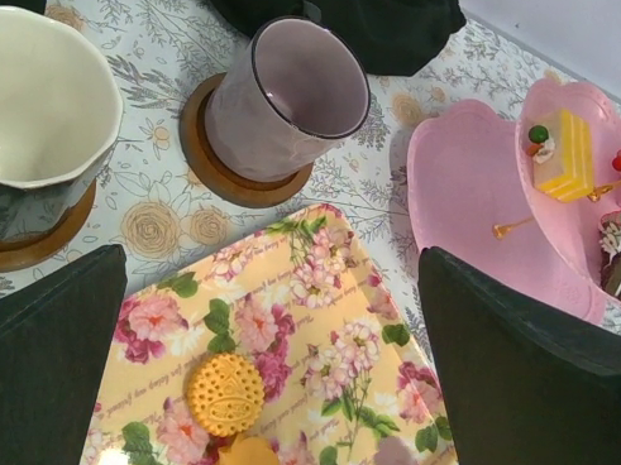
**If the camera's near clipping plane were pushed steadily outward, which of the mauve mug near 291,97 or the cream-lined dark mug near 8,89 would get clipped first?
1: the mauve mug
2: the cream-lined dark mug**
2: the cream-lined dark mug

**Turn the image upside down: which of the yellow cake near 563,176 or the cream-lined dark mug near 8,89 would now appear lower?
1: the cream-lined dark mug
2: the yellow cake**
1: the cream-lined dark mug

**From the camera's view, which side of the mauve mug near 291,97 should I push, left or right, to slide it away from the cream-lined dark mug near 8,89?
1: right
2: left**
2: left

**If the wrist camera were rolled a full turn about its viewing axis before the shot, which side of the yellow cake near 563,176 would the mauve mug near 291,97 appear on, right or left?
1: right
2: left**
2: left

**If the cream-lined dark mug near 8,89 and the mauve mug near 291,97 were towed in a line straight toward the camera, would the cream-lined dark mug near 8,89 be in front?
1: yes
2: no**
1: yes

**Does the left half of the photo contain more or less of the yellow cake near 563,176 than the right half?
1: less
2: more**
1: less

